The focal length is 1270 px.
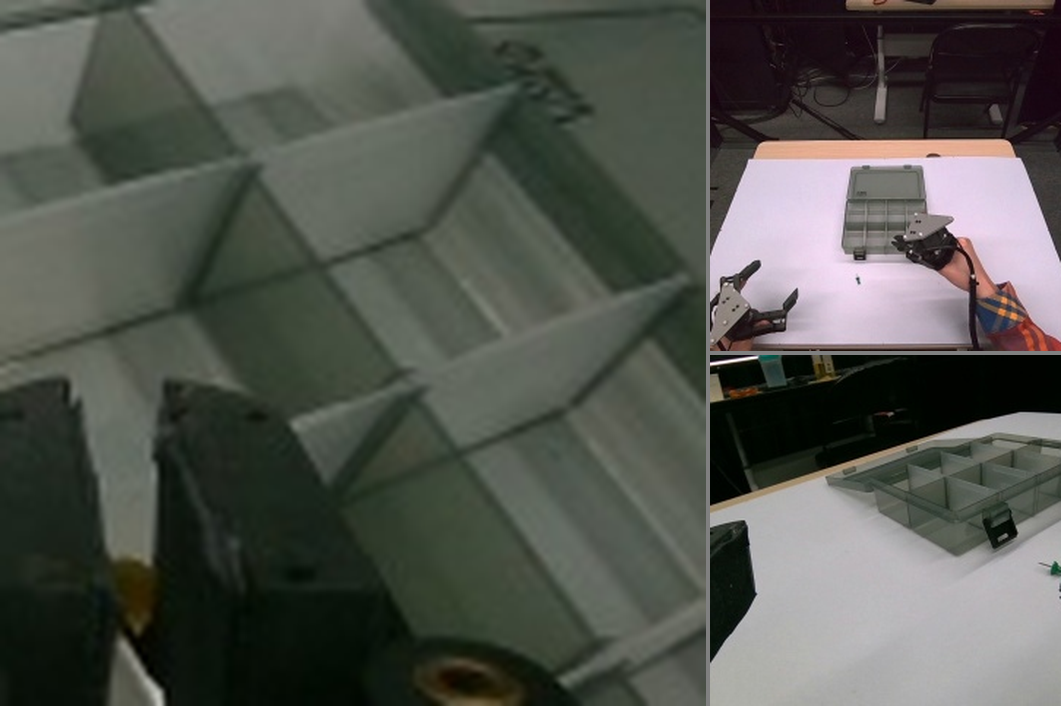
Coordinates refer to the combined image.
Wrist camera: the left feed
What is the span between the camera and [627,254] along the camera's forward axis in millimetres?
250

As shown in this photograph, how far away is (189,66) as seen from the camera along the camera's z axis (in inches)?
10.27

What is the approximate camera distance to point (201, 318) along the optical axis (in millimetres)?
243

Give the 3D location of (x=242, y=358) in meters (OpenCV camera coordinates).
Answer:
(-0.021, 0.001, 0.237)

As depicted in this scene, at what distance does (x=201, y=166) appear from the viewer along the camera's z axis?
0.21m

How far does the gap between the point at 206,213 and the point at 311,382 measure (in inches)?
1.36

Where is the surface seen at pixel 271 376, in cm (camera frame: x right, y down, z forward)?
(-1.5, 0.4, 23.1)

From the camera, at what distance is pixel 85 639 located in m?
0.07

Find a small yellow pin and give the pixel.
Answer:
(131,586)

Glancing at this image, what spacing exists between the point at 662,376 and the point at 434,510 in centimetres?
6.8

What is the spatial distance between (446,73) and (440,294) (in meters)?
0.04

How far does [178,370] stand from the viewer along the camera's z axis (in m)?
0.24

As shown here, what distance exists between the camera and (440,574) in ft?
0.68

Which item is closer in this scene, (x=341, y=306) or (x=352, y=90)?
(x=341, y=306)

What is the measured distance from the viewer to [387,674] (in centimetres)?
7.4

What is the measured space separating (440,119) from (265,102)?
0.05 m

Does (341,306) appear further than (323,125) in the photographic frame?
No
